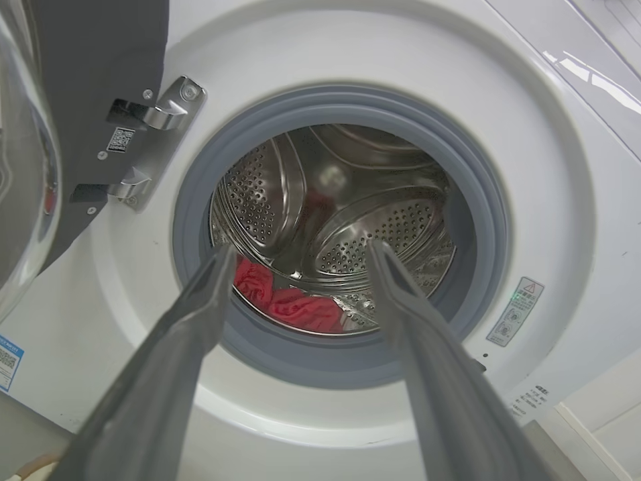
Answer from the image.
Depth estimate for point x=35, y=353, please. Measure in centimetres. Reply in plain English.
That's 40.7 centimeters.
Need depth of point x=37, y=52 from the camera. Measure in centimetres. Reply in plain English.
Maybe 16.1 centimeters.
Depth ordering question: point x=585, y=425 in front of point x=405, y=247 relative to the camera?
No.
Report the depth value at point x=104, y=323. Measure in centimetres. Reply in plain English.
The depth is 37.7 centimeters.
